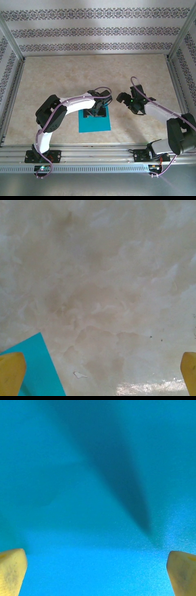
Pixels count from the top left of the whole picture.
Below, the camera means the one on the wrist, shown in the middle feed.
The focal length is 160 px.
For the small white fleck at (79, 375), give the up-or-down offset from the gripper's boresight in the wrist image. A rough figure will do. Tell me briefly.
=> 7 cm down.
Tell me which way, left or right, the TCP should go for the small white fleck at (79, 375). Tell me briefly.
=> Left, judging by the image.
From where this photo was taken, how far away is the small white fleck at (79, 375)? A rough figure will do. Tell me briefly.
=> Approximately 16 cm.
